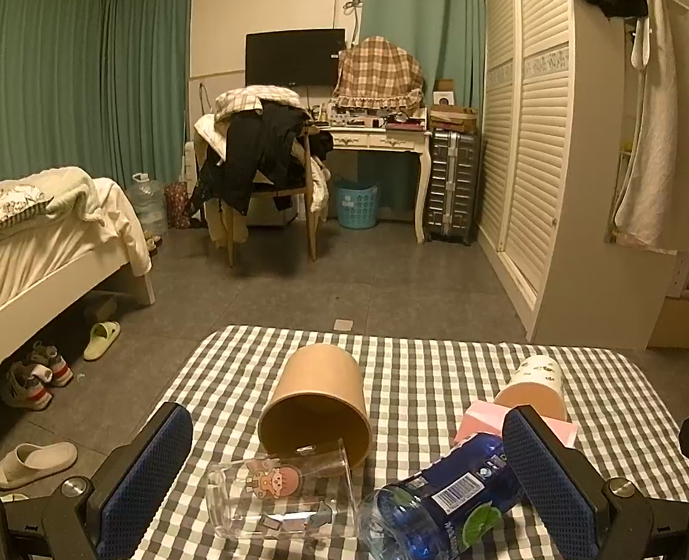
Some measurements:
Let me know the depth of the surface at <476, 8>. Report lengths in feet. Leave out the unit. 6.6
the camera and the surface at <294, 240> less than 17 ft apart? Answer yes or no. yes
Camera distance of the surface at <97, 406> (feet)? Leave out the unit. 3.2
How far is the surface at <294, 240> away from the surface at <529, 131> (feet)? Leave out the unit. 4.9
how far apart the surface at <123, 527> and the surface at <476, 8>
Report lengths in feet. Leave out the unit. 9.5
